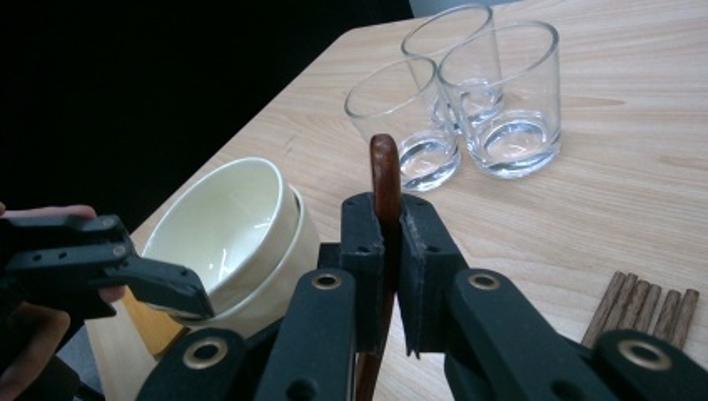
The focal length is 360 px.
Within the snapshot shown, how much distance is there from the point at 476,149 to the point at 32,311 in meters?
0.271

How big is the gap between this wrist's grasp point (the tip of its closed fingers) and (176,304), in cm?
10.5

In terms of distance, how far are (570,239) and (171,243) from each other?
27.2 centimetres

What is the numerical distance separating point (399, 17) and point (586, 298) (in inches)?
62.25

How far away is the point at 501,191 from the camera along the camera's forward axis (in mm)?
262

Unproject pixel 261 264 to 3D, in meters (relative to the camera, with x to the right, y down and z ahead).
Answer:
(-0.052, 0.037, 0.207)

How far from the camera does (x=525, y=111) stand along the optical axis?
22.3 cm

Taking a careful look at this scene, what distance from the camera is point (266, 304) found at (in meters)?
0.221

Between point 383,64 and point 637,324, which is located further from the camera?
point 383,64

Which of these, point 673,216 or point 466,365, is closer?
point 466,365

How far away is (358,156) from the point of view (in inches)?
14.83

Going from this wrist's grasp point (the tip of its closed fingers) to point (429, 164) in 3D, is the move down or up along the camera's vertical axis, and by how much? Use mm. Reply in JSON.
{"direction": "up", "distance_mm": 34}

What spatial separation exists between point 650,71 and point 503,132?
14.1cm

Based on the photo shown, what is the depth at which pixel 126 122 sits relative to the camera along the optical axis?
3.526 ft

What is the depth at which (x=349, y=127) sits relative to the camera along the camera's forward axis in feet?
1.400

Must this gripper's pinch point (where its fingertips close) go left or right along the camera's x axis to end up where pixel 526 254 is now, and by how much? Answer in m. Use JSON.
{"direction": "right", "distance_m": 0.097}

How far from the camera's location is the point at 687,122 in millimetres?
229

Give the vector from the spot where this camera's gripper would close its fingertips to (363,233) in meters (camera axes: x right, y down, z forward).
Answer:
(-0.006, 0.001, -0.028)

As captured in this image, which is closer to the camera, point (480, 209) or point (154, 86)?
point (480, 209)

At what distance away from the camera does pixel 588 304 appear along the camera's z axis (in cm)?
18.7

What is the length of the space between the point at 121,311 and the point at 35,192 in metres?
0.804

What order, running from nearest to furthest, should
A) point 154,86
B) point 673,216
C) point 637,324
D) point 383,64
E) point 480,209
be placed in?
1. point 637,324
2. point 673,216
3. point 480,209
4. point 383,64
5. point 154,86

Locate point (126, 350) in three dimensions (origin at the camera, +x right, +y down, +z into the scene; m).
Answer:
(-0.212, 0.140, 0.336)

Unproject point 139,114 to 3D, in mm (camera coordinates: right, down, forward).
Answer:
(-649, -262, 1097)

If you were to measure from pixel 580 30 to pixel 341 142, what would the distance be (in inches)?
10.20

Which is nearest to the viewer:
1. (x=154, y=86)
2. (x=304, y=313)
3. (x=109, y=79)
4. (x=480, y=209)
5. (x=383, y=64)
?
(x=304, y=313)

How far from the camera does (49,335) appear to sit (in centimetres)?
17.3
